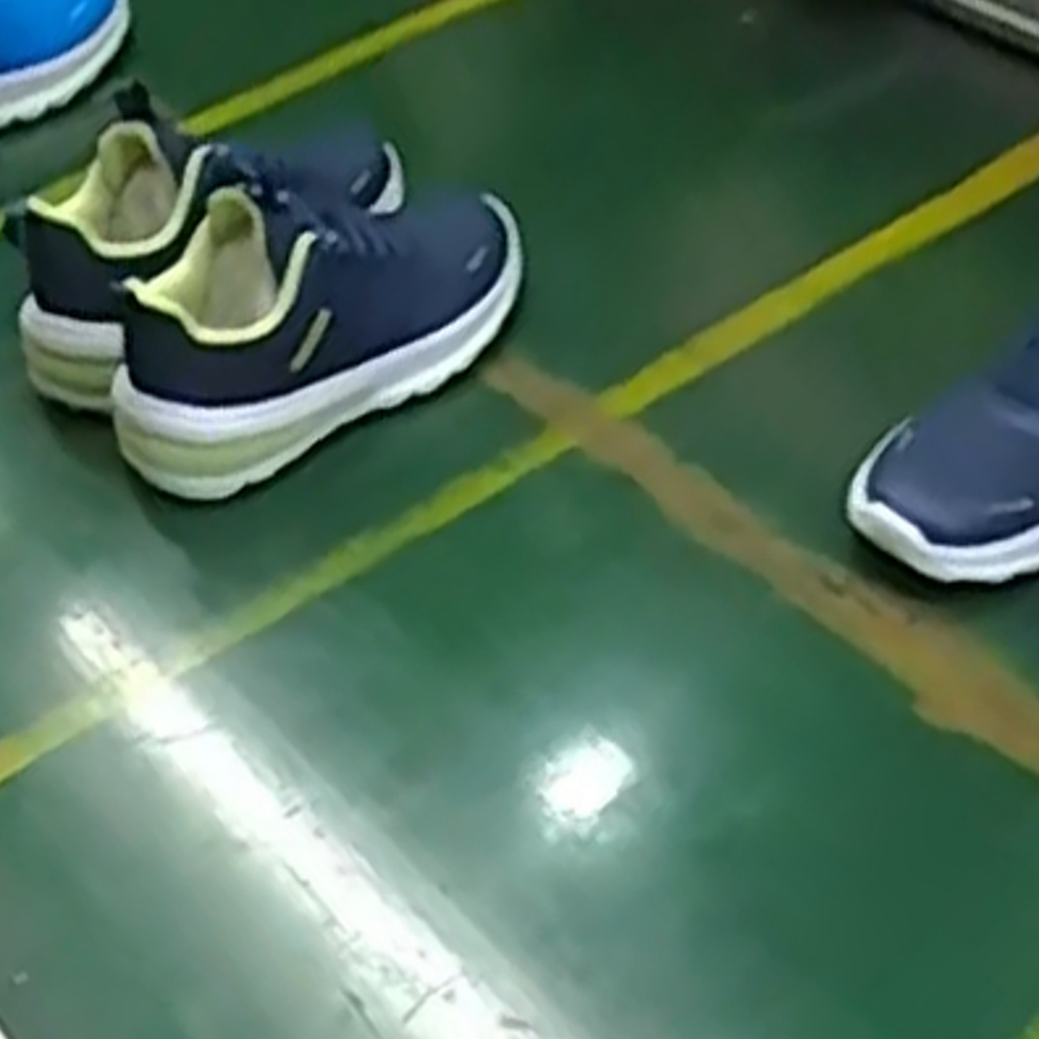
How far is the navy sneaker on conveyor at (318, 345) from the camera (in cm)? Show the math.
Endpoints: (109, 413), (506, 204)
True span ≈ 20.4 cm
Apparent span = √((506 - 109)² + (413 - 204)²) = 449 px
Focal length ≈ 1740 px
Depth = focal length · true span / apparent span = 1740 · 20.4 / 449 = 79.1 cm
